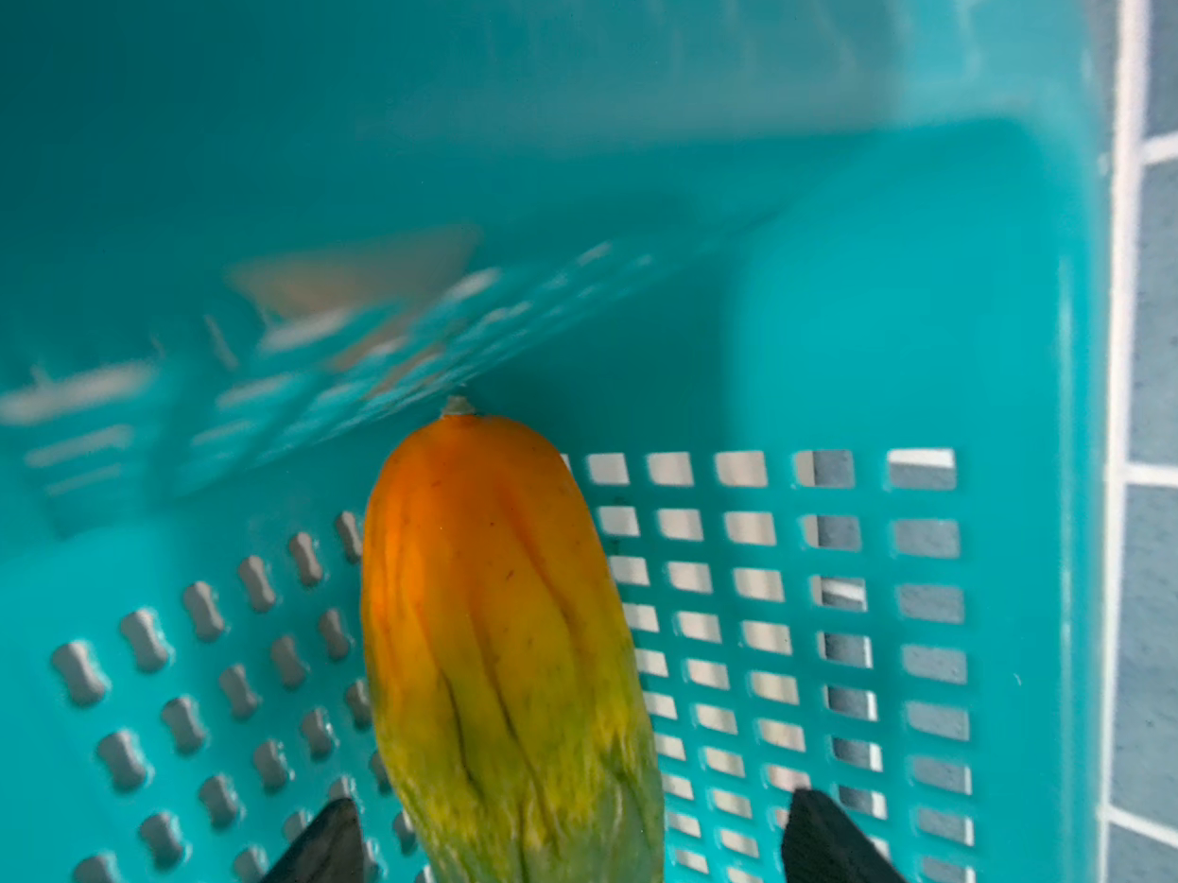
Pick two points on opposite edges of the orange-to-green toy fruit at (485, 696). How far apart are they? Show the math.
Real span ~ 4.5 cm
Edges: (376, 721), (634, 664)
Span in pixels = sqrt((634 - 376)**2 + (721 - 664)**2) = 264 px
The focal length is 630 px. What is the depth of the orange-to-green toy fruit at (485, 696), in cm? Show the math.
Distance from the camera = focal length * real span / span in pixels = 630 * 4.5 / 264 = 10.7 cm
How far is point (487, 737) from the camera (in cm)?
10.1
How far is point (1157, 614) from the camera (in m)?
0.208
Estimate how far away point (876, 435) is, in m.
0.093
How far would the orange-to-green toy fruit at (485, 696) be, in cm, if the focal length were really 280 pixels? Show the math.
Distance from the camera = focal length * real span / span in pixels = 280 * 4.5 / 264 = 4.8 cm
